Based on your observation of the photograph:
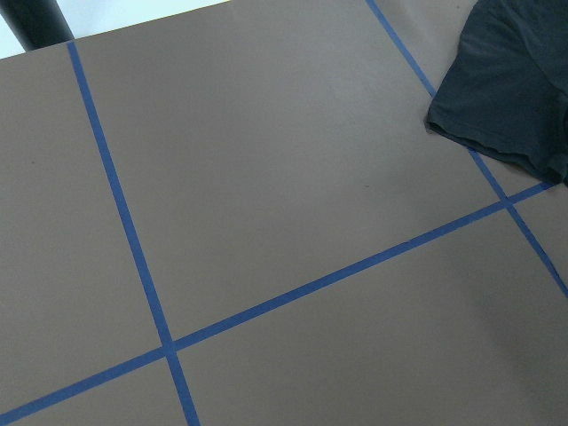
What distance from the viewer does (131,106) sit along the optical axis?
19.25 inches

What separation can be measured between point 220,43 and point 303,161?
0.201m

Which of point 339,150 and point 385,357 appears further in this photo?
point 339,150

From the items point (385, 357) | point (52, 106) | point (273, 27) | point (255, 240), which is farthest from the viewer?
point (273, 27)

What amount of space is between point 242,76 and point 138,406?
1.261ft

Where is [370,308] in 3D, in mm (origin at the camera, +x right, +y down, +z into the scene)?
(88, 95, 421)

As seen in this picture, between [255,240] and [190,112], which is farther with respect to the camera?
[190,112]

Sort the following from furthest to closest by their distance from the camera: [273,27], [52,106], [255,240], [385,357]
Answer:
[273,27]
[52,106]
[255,240]
[385,357]

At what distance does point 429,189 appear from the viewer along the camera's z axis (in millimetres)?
478

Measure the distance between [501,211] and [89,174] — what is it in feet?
1.531

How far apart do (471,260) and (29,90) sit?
544 millimetres

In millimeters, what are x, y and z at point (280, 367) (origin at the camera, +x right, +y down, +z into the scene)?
(-3, 145, 394)

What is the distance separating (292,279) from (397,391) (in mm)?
146

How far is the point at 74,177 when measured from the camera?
450 millimetres

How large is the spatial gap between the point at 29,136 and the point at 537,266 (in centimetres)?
58.4

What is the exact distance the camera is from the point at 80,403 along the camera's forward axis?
1.212 feet

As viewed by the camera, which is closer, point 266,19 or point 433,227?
point 433,227

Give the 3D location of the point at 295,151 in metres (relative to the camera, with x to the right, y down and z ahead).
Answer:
(0.012, -0.075, 0.483)

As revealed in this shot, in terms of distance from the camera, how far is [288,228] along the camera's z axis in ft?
1.467

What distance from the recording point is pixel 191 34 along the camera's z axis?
1.763 ft

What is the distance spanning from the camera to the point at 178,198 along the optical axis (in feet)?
1.477

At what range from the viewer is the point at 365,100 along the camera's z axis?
0.519 m

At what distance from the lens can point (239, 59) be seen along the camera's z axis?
528mm
